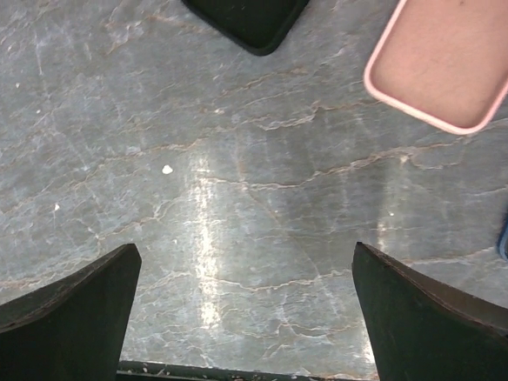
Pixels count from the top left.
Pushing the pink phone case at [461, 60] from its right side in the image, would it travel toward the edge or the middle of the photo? the middle
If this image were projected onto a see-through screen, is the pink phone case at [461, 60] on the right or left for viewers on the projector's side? right
